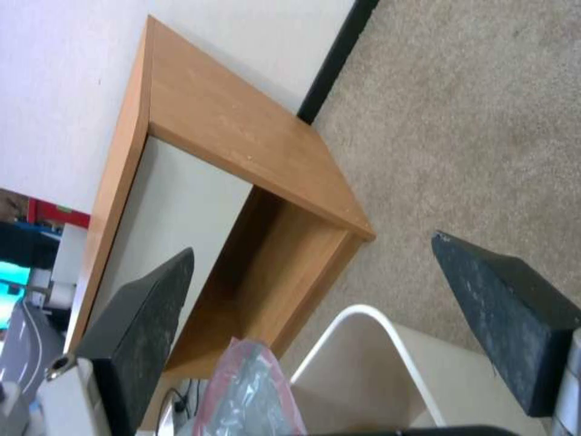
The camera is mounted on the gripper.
### How far away does the spot at pixel (553,101) sit from the point where this was shot (cm)? Round it.
42 centimetres

### Estimate depth: the spot at pixel (348,300). Give it in cm. Round it.
62 centimetres

### Depth difference? the spot at pixel (114,99) vs. the spot at pixel (124,349). Give it in cm. Round it.
58 centimetres

### the depth at the spot at pixel (389,201) (cm)? Round it.
60 centimetres

